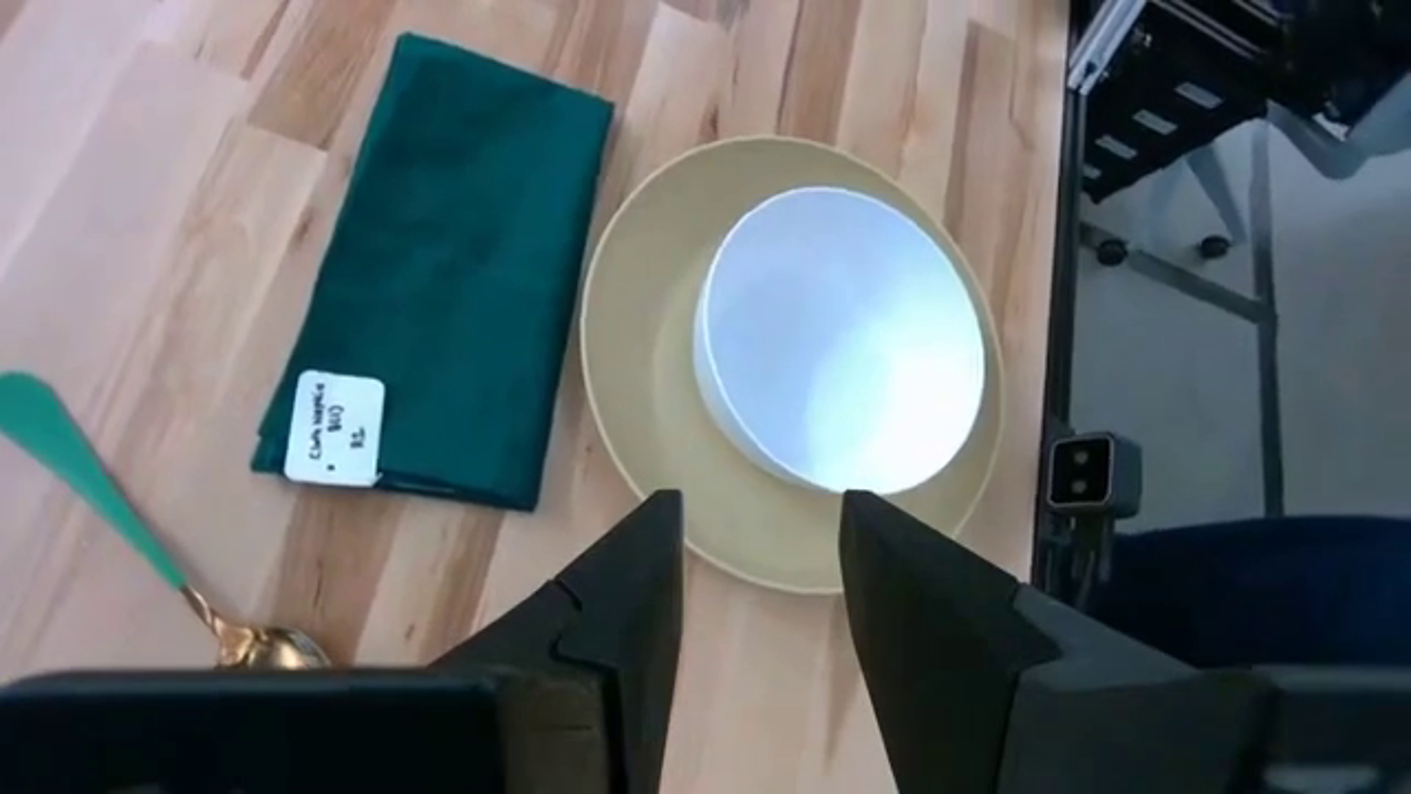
> How big is the white tag @ (x=336, y=428) along its longest side?
A) 2.8 centimeters B) 4.9 centimeters
B
> Where along the depth axis is the spoon @ (x=40, y=428), counting from the camera?
A) 17.7 centimeters B) 28.7 centimeters C) 46.6 centimeters
B
